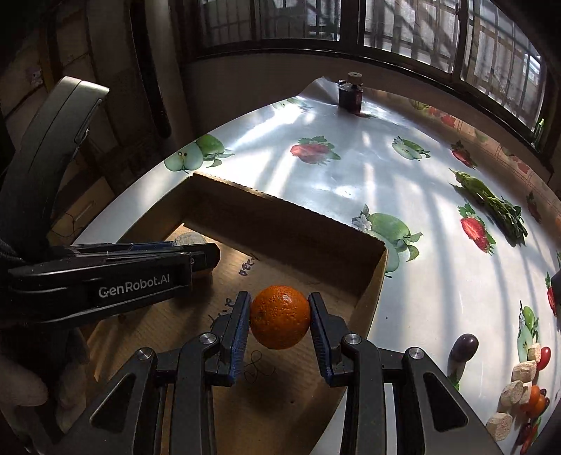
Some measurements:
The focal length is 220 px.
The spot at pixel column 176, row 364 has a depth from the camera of 0.063 m.
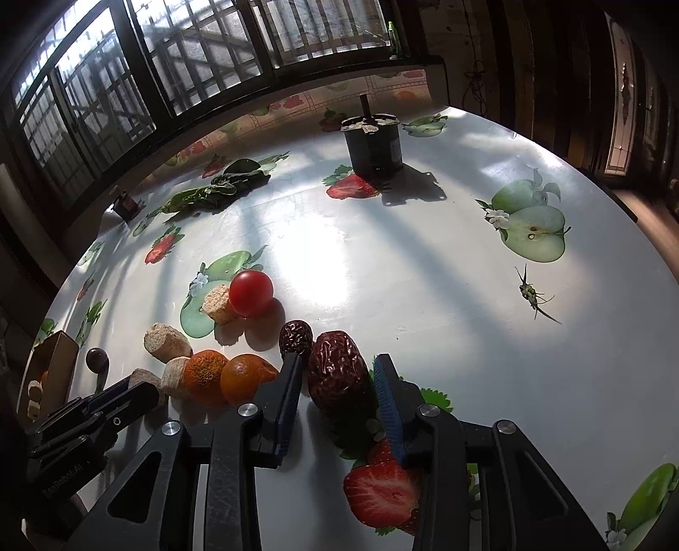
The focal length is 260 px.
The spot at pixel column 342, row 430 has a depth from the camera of 0.111 m.
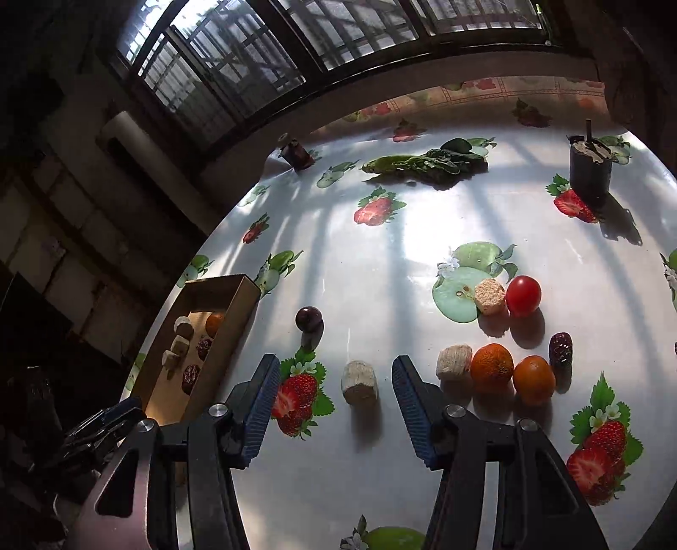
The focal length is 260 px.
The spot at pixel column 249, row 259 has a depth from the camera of 0.427 m.
